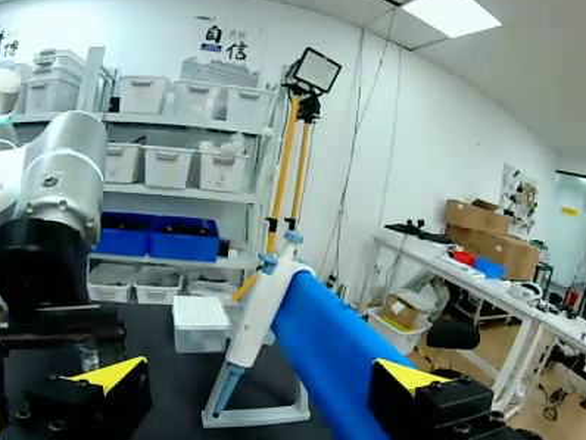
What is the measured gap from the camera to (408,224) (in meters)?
2.352

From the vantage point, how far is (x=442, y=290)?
2.777 meters

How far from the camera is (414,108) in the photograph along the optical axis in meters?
2.813

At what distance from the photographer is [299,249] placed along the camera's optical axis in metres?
2.640

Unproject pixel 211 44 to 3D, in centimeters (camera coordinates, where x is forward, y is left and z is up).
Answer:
(208.9, 59.2, 138.6)

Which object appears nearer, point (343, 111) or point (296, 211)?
point (296, 211)

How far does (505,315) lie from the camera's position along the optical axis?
272.0cm

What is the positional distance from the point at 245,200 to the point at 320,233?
103.0 centimetres

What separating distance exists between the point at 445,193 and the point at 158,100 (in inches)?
114.24

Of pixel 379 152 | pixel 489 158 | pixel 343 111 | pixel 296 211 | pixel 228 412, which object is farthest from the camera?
pixel 489 158

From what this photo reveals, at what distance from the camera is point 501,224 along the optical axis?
3105 millimetres

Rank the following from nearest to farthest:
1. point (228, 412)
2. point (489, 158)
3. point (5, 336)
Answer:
point (5, 336)
point (228, 412)
point (489, 158)

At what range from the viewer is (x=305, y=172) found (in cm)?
253.2

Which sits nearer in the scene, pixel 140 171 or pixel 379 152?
pixel 140 171

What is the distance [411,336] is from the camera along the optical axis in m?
1.958

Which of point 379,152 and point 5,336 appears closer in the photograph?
point 5,336

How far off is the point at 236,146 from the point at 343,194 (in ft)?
4.161

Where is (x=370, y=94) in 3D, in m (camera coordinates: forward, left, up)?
(2.610, -0.713, 1.143)

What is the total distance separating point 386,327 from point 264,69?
2.140 metres

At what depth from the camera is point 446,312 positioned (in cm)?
292.7

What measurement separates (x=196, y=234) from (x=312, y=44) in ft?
6.028

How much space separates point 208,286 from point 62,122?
1883mm

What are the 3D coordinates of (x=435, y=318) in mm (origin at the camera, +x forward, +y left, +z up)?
(2690, -1405, -914)
